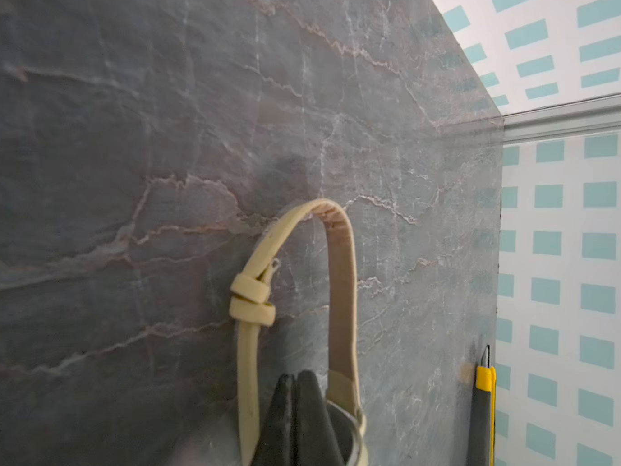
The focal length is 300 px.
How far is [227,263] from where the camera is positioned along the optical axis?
96 mm

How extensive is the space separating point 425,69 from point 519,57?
0.19 m

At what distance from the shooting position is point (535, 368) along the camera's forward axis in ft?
1.42

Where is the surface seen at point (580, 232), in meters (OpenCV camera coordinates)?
(0.348, -0.002, 0.410)

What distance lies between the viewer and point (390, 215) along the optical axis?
0.18 m

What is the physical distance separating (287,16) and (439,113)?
0.518 feet

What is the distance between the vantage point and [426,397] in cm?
22.5

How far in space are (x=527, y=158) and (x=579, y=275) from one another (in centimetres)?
16.1

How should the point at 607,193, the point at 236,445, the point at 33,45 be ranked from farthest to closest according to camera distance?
the point at 607,193, the point at 236,445, the point at 33,45

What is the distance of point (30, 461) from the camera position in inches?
2.43

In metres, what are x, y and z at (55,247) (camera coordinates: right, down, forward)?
(-0.055, 0.003, 0.063)

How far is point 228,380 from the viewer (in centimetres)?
9.8

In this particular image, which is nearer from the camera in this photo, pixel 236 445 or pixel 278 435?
pixel 278 435

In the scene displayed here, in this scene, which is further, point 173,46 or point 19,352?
point 173,46

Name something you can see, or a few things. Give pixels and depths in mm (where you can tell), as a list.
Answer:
- bench (93, 146): 67 mm
- watch (341, 295)

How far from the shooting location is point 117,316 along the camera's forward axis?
0.239 feet

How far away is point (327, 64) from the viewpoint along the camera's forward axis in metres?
0.13

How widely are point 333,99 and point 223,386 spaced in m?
0.12
